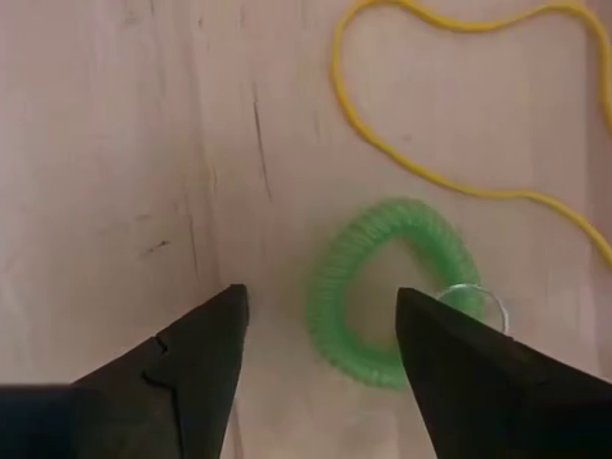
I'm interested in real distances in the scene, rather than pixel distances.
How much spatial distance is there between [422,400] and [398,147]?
0.06 m

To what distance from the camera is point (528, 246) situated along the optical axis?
0.12m

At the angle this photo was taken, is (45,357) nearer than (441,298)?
Yes

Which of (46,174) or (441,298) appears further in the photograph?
(441,298)

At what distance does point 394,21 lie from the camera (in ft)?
0.35

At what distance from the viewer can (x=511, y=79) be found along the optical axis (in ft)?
0.39

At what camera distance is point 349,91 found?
0.353 ft

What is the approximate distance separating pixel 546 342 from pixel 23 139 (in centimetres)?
15.4

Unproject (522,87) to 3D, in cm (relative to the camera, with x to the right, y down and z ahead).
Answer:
(6.0, -4.0, 11.8)

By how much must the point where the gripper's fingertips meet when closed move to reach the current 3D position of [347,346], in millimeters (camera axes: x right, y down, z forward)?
(6, 13, 5)

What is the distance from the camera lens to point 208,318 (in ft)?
0.27

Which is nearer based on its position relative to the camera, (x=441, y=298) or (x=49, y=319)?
(x=49, y=319)

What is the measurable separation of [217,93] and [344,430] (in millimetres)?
98

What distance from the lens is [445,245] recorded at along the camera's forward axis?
0.387 ft

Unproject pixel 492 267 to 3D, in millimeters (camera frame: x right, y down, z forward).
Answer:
(54, 11, 123)

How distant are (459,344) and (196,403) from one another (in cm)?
4.7

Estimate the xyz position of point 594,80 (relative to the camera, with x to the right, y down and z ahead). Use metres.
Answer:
(0.083, -0.043, 0.123)

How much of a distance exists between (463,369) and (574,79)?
0.10 metres

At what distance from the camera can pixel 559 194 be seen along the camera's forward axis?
0.12 m

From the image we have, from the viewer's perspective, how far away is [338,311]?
0.369 feet

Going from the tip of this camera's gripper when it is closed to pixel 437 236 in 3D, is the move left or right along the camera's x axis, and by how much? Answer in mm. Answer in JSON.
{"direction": "right", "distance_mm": 31}

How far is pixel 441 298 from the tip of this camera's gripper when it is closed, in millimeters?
34

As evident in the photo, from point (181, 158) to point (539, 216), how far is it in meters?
0.10

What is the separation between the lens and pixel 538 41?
118 mm

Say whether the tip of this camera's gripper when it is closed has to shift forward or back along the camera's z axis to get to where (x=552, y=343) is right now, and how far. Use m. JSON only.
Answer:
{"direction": "forward", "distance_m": 0.021}
